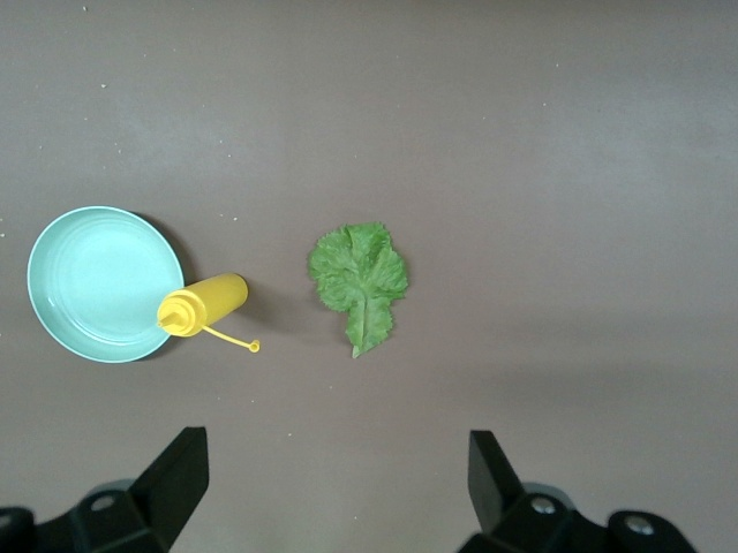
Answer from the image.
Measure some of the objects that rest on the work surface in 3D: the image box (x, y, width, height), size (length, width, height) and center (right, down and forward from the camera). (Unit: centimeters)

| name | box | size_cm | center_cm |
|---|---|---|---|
| green lettuce leaf | [308, 222, 100, 136] | [15.1, 10.8, 1.8] | [-0.6, 1.0, 55.5] |

